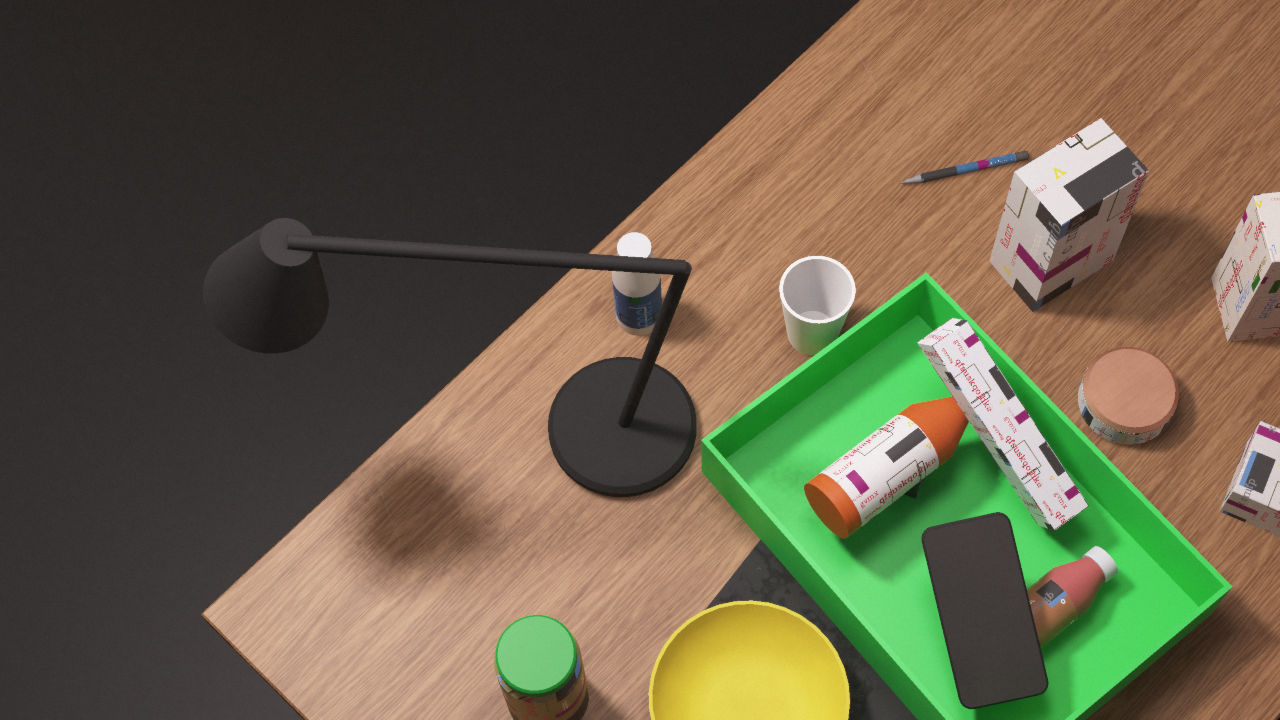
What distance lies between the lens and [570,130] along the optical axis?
2.83 m

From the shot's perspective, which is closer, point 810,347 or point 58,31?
point 810,347

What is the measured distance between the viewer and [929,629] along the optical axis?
1671 millimetres

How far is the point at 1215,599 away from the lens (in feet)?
5.25

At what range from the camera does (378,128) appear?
9.324 ft

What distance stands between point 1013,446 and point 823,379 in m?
0.20

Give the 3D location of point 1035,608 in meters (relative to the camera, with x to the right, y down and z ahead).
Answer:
(0.334, 0.210, 1.628)

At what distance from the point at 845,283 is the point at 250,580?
0.59 metres

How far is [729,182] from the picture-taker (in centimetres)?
186.9

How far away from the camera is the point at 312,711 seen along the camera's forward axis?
1.66 meters

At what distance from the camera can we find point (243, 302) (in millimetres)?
1438

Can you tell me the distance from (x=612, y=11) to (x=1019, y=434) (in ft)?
4.77

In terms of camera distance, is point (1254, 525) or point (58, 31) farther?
point (58, 31)

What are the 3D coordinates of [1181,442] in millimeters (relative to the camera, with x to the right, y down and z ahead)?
(488, 74, 1740)

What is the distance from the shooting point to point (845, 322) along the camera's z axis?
5.911ft

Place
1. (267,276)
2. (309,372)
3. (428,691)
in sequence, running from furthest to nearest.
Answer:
1. (309,372)
2. (428,691)
3. (267,276)

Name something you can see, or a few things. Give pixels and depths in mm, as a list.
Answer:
- jar (541,670): 1529 mm
- pen (969,167): 1858 mm

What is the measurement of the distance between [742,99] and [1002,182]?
1025mm
